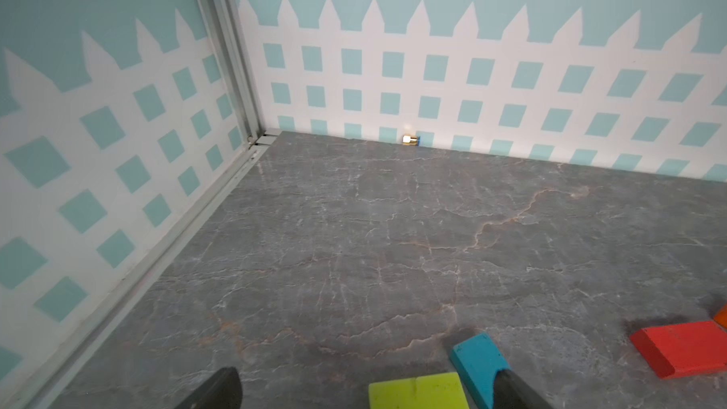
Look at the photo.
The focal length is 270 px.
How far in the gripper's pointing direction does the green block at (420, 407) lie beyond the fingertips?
39mm along the approach axis.

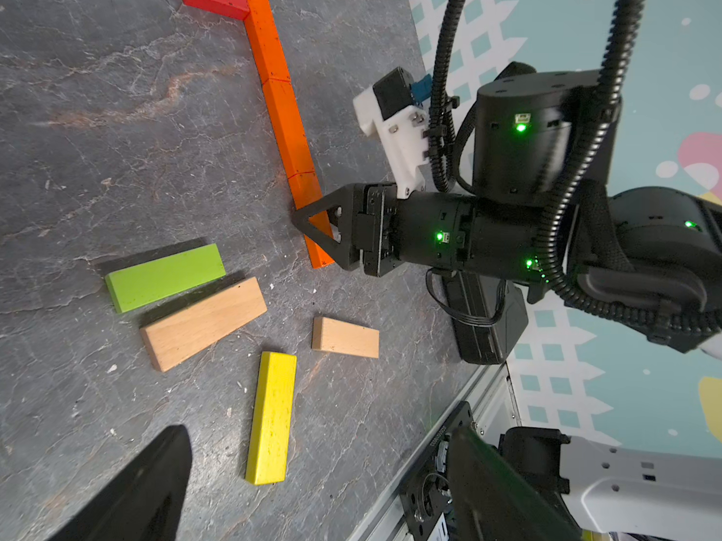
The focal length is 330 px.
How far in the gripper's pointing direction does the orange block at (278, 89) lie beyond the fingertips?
297mm along the approach axis.

